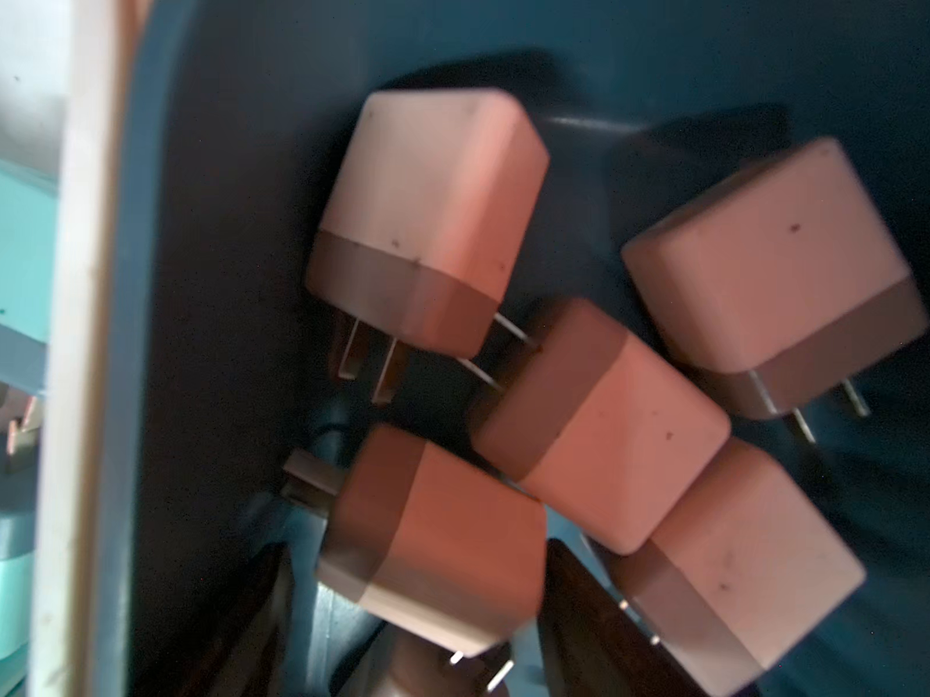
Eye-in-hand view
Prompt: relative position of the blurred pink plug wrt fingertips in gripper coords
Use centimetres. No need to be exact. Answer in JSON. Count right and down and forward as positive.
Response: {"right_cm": 0, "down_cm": -2, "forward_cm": -1}

